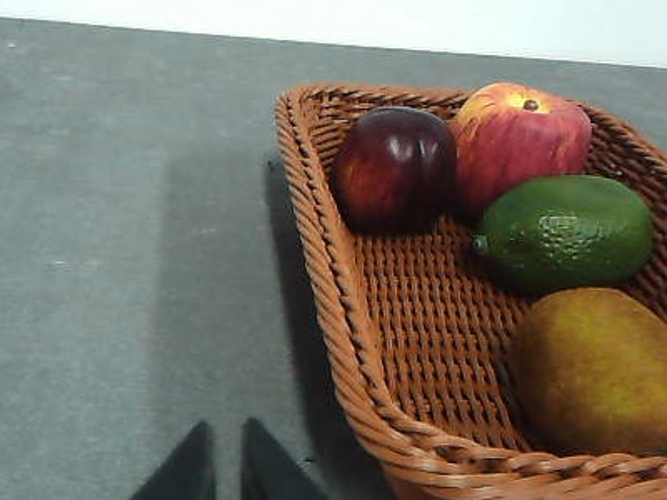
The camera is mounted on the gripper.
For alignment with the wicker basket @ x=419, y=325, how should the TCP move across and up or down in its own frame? right 83 mm; down 72 mm
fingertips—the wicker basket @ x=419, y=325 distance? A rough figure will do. around 226 mm
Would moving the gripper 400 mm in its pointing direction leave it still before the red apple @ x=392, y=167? nope
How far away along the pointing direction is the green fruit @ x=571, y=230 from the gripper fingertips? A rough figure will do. around 209 mm
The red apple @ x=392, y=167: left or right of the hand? right
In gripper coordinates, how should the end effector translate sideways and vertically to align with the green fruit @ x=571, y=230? right 147 mm; down 32 mm
